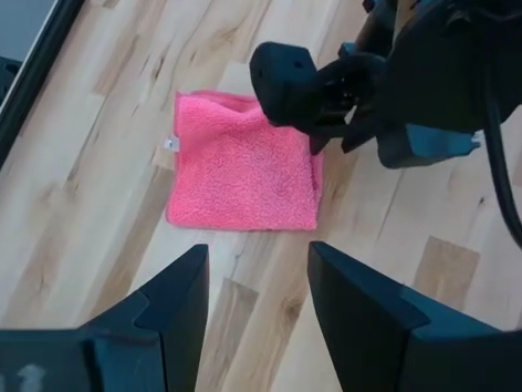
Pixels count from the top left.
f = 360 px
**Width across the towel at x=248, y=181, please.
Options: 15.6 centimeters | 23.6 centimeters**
15.6 centimeters

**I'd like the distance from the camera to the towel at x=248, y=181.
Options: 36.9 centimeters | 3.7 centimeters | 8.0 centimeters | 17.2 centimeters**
36.9 centimeters

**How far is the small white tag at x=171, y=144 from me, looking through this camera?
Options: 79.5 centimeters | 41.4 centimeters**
41.4 centimeters

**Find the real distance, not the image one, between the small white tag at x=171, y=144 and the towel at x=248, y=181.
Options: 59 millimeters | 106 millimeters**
106 millimeters

